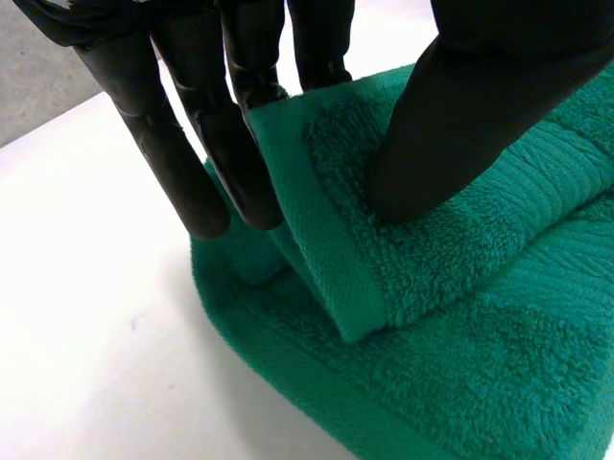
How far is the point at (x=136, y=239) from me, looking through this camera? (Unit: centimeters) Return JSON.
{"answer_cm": 24.9}
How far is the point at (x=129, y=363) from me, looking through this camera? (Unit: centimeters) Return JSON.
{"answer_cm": 17.8}
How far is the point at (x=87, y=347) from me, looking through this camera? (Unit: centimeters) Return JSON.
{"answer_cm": 19.1}
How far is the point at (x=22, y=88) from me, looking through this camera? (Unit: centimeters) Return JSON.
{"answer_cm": 53.1}
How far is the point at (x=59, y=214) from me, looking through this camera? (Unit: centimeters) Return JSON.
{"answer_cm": 31.3}
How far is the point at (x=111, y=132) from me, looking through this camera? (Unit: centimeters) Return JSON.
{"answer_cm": 42.1}
